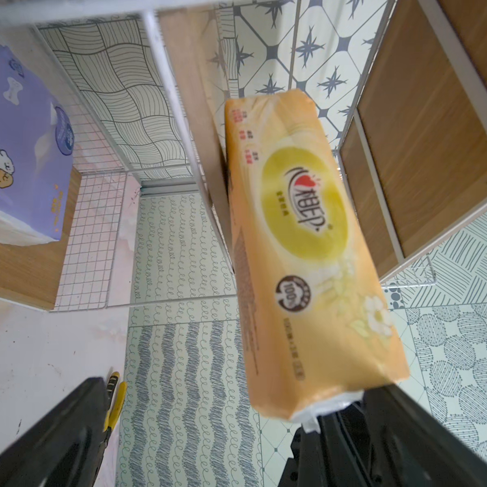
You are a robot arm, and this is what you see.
What is the purple box near (15, 157)'s position relative to the fingertips, in the tool frame? left by 18.0 cm; up by 4.2 cm; forward by 16.6 cm
Is the target, the yellow-orange tissue box near (305, 252), left or right of where the fingers are? right
Gripper-frame vertical error to the yellow-orange tissue box near (305, 252)? up by 4.4 cm
